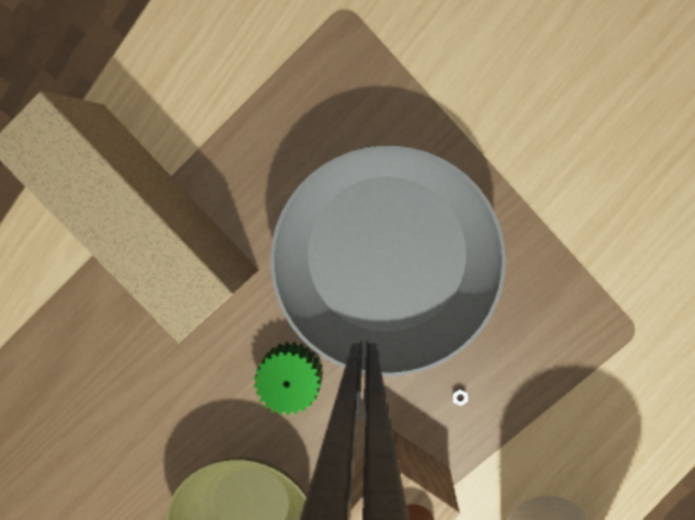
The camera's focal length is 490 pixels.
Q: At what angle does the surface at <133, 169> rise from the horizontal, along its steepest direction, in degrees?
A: 90°
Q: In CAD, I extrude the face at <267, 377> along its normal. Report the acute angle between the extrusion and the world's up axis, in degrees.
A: 1°
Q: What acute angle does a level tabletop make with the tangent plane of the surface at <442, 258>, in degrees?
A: 0°
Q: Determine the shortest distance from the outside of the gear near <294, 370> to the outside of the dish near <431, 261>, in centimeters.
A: 1.8 cm
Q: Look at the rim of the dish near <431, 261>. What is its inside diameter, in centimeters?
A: 14.4 cm
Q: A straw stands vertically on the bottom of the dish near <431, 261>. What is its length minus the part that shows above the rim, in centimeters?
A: 3.0 cm
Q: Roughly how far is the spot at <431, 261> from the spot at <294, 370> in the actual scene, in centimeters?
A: 12.1 cm
